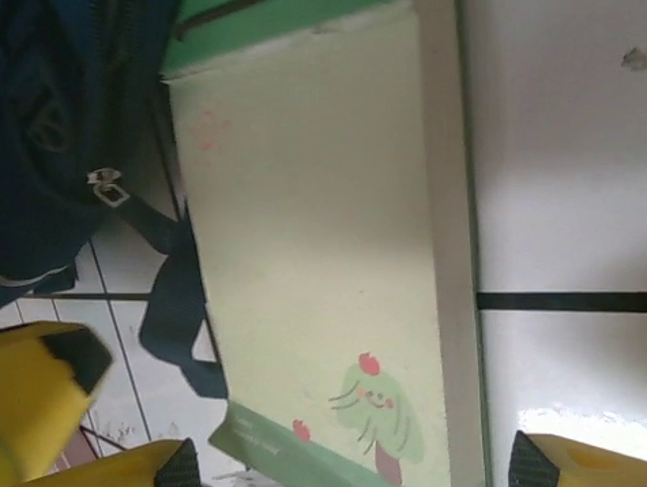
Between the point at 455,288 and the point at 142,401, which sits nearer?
the point at 455,288

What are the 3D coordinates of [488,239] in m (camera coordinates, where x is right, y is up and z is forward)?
(0.035, 0.001, 0.114)

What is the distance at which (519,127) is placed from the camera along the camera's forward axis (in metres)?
0.103

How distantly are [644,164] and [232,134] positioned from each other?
3.86 inches

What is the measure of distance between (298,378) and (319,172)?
6.0 centimetres

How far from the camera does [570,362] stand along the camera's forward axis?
107 millimetres

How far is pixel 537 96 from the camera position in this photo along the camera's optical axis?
0.099m

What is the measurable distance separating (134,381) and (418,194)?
0.235 metres

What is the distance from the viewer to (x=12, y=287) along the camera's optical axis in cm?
24.8

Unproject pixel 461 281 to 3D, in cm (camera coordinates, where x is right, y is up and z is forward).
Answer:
(2.9, -0.8, 11.3)

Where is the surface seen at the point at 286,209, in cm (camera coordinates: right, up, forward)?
(-0.9, 0.9, 13.8)

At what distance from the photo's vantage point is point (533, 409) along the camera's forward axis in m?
0.115

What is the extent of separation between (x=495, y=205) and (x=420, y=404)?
4.8cm

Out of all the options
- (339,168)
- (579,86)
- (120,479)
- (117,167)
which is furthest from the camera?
(117,167)

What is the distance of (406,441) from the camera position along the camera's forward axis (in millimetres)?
128

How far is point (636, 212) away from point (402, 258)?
45mm

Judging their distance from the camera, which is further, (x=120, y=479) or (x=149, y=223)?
(x=149, y=223)

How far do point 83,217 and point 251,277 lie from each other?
91mm

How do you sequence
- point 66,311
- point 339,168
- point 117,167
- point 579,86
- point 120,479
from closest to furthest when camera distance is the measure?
point 120,479 < point 579,86 < point 339,168 < point 117,167 < point 66,311

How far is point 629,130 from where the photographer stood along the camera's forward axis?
0.293 feet

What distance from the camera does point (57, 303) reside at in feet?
1.168

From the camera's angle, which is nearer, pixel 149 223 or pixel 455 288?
pixel 455 288

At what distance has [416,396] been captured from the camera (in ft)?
0.399
